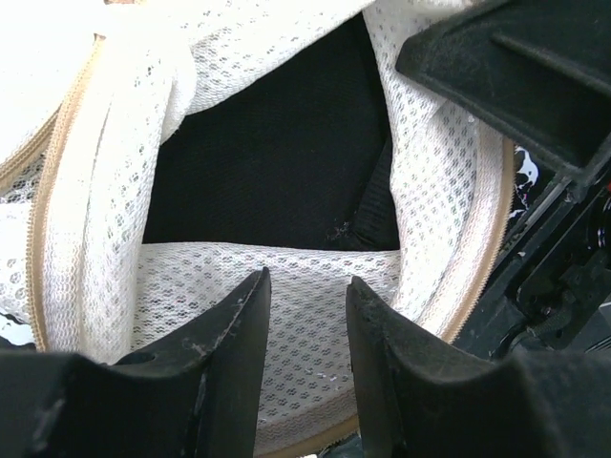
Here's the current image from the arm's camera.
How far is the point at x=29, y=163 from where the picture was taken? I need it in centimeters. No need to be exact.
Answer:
approx. 14 cm
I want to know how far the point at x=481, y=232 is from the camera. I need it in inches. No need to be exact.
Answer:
approx. 6 in
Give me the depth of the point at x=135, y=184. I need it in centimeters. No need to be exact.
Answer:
approx. 12 cm
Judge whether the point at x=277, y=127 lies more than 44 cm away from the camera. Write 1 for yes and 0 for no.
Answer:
0
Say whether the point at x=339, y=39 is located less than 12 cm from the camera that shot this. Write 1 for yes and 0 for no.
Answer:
0
